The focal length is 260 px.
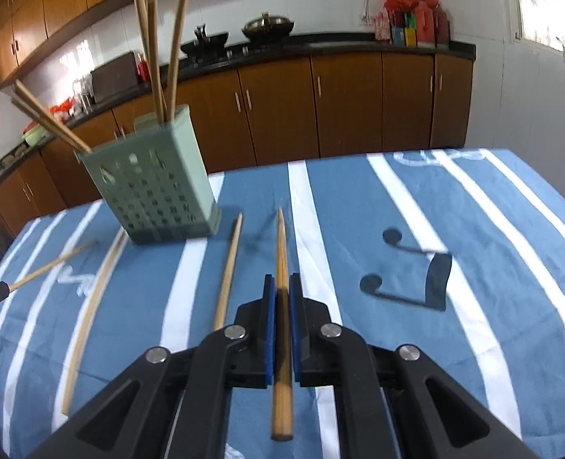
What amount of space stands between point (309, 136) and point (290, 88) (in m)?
0.31

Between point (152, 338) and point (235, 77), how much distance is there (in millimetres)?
1274

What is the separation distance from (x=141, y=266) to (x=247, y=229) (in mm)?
139

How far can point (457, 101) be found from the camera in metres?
1.26

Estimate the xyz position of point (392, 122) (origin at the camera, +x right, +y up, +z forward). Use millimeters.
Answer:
(678, 653, 1362)

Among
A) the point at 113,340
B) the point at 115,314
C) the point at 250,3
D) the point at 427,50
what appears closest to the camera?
the point at 113,340

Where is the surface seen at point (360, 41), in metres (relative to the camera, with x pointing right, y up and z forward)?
(0.582, 1.387, 1.434)

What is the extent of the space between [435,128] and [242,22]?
1518 mm

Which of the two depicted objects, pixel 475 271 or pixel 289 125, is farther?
pixel 289 125

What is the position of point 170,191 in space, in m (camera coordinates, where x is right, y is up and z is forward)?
(-0.118, 0.039, 0.248)

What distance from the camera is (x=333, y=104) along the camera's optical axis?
1.27 m

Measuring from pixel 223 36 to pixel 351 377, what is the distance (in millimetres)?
1622

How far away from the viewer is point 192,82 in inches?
43.27

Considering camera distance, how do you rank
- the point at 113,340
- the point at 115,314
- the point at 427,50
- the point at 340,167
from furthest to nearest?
1. the point at 427,50
2. the point at 340,167
3. the point at 115,314
4. the point at 113,340

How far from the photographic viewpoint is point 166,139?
206 mm

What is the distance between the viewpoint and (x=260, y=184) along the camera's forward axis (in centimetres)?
36.6

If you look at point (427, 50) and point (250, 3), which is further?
point (250, 3)

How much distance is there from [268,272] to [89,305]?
0.22 meters

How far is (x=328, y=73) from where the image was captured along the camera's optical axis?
1.15 meters

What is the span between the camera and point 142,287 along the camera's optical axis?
0.25 m

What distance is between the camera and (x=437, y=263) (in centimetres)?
21.8

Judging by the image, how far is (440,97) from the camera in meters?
1.24
